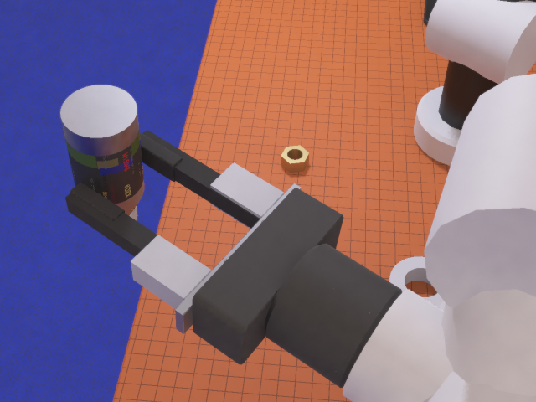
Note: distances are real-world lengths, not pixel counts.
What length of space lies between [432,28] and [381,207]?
0.178 metres

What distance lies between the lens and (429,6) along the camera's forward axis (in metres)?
0.958

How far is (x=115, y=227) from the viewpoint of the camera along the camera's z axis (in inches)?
16.76

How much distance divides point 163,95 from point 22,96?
39.5 cm

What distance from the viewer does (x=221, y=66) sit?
2.921 ft

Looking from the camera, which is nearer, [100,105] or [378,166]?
[100,105]

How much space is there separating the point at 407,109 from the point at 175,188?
27.9 centimetres

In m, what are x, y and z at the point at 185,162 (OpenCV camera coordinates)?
(-0.051, -0.024, 0.460)

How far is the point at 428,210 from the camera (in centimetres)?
72.9

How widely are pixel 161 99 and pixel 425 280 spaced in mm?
1486

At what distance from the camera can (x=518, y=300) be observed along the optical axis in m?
0.331

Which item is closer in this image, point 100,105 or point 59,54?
point 100,105

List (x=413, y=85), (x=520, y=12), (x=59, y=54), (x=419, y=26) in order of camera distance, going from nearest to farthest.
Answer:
(x=520, y=12)
(x=413, y=85)
(x=419, y=26)
(x=59, y=54)

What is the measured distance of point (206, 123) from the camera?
82.1 cm

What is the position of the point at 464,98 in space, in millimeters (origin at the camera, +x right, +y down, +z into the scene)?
(194, -101, 728)

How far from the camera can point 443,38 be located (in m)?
0.691

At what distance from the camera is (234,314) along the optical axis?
0.380 m
